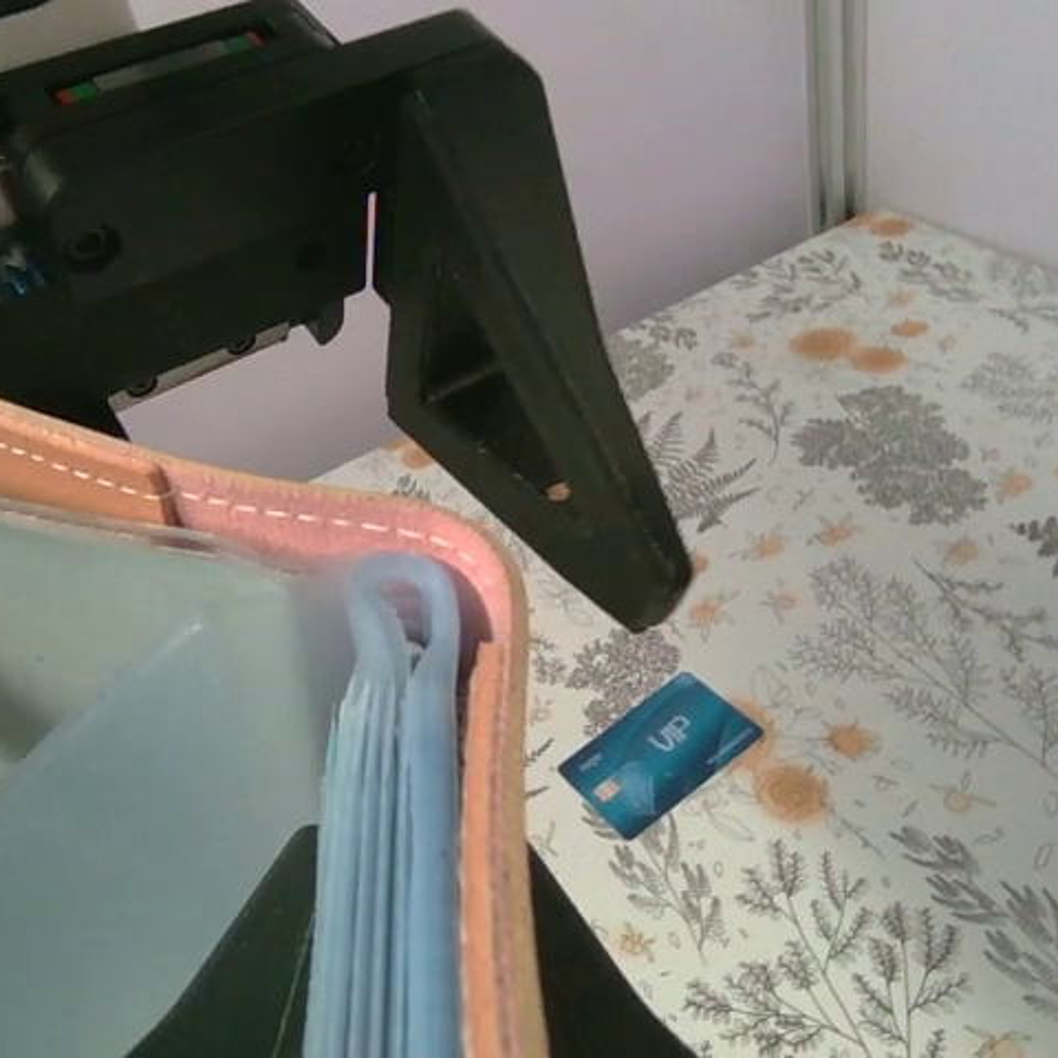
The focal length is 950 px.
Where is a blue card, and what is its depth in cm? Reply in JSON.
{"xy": [686, 732], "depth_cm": 45.7}
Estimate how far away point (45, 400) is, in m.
0.15
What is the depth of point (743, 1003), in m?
0.36
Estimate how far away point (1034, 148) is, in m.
0.60
